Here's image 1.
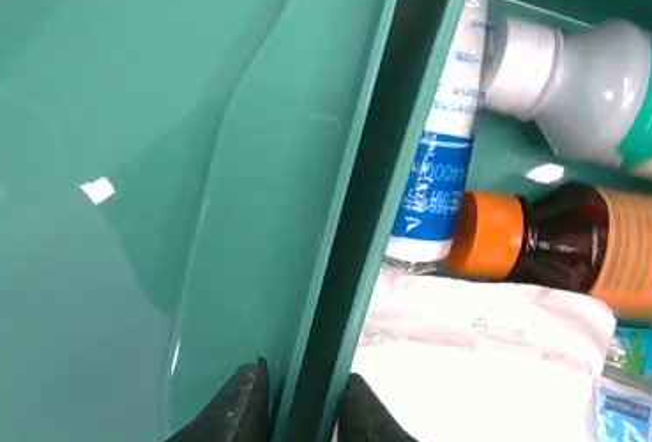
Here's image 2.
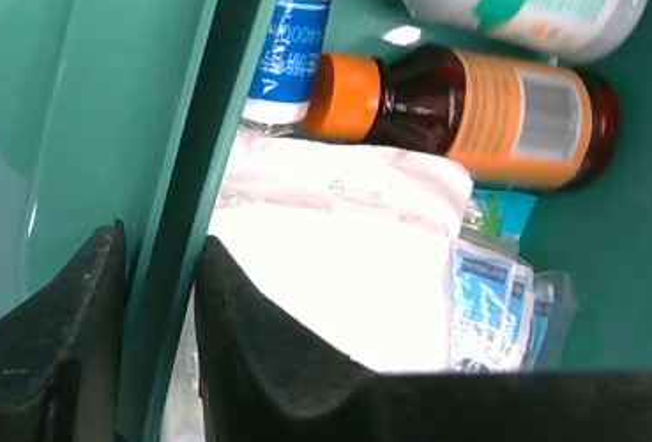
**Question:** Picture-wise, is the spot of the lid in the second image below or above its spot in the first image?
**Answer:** Above

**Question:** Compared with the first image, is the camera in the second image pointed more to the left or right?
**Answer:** Right

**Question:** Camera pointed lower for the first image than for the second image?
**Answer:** No

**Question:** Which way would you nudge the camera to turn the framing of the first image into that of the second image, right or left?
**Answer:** Right

